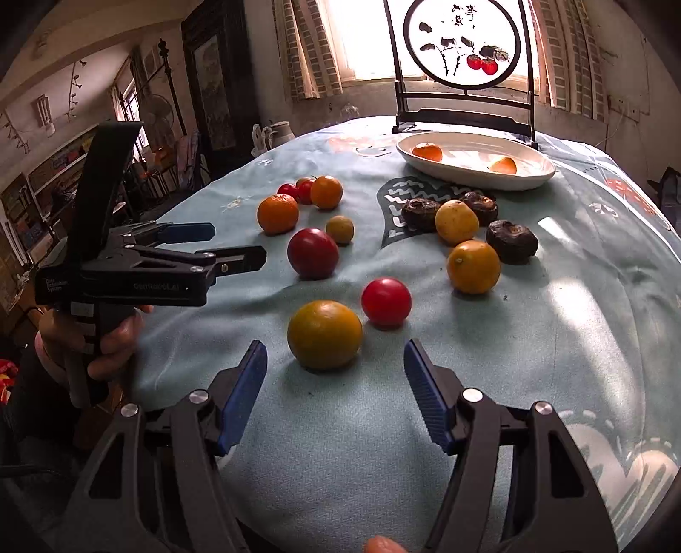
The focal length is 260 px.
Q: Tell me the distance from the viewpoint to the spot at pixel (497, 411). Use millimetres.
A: 61 millimetres.
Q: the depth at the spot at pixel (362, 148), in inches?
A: 18.6 inches.
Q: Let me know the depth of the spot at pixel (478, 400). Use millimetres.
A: 67 millimetres.
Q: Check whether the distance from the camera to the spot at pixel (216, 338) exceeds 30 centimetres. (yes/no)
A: No.
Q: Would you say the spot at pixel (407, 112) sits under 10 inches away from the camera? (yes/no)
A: No.
